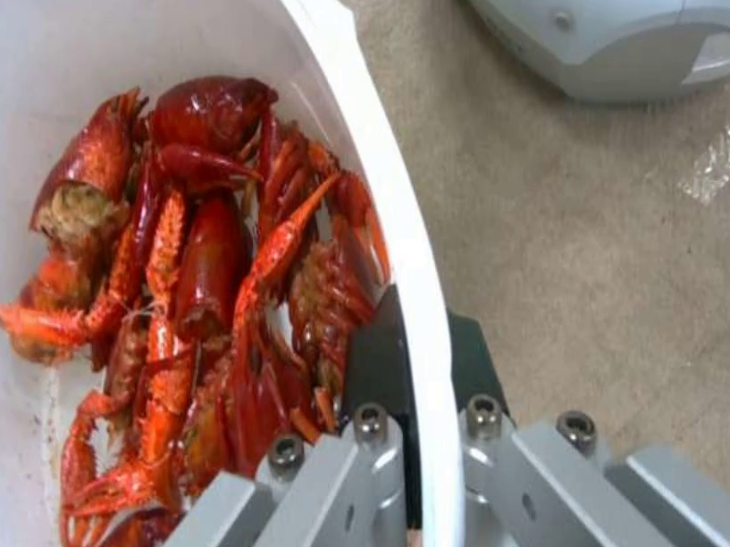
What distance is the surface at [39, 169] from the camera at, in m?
It's 0.196 meters away.
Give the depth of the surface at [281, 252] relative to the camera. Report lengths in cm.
Depth: 16.3 centimeters.
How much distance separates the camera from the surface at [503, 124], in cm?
The camera is 69.8 centimeters from the surface at [503, 124].
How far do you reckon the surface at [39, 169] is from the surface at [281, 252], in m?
Straight line: 0.123 meters.
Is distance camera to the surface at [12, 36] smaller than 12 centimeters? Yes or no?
No
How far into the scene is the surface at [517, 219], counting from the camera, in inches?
About 27.1 inches.
